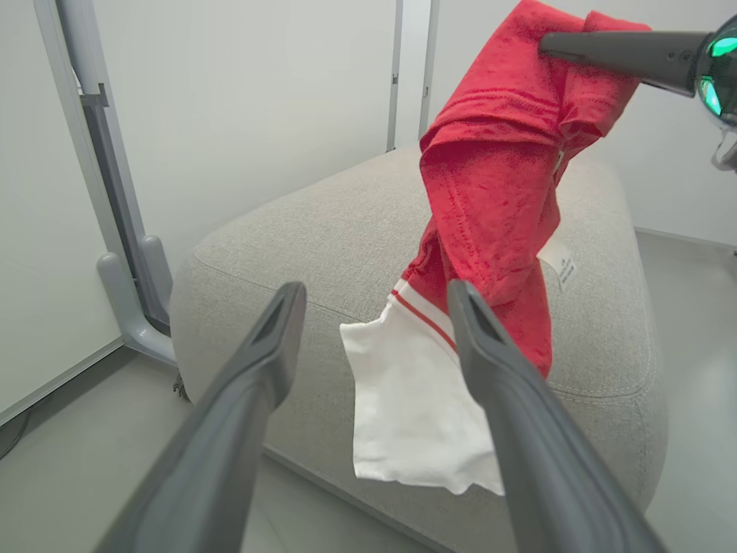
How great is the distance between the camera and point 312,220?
1.582 ft

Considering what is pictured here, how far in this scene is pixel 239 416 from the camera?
7.0 centimetres

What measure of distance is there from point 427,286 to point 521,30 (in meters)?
0.154

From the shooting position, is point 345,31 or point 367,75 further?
point 367,75

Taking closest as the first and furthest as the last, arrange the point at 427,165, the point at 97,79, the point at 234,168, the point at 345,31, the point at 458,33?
the point at 427,165
the point at 97,79
the point at 234,168
the point at 345,31
the point at 458,33

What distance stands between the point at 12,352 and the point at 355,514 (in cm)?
54.6

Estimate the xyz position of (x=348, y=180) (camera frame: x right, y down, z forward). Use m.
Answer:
(-0.033, -0.164, 0.633)

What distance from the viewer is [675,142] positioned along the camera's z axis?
1036 mm

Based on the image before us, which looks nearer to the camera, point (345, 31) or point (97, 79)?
point (97, 79)

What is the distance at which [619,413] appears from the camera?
0.272 meters

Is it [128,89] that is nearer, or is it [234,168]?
[128,89]

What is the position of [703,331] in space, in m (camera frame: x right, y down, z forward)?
(0.808, 0.134, 0.836)

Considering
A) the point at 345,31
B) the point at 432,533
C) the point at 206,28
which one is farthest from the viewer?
the point at 345,31

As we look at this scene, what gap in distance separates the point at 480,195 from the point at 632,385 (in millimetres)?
218

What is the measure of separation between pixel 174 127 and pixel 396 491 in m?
0.689

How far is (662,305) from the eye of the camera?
3.002 feet

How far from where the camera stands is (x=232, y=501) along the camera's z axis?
0.063 metres

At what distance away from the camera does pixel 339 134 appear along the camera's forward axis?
1158 mm

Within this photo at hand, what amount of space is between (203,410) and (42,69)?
0.654 meters

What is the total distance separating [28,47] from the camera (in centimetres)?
46.7

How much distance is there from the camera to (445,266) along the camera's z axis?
0.210 m

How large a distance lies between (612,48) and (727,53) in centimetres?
4.8

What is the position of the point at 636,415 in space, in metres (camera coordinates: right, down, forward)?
(0.206, 0.107, 0.274)
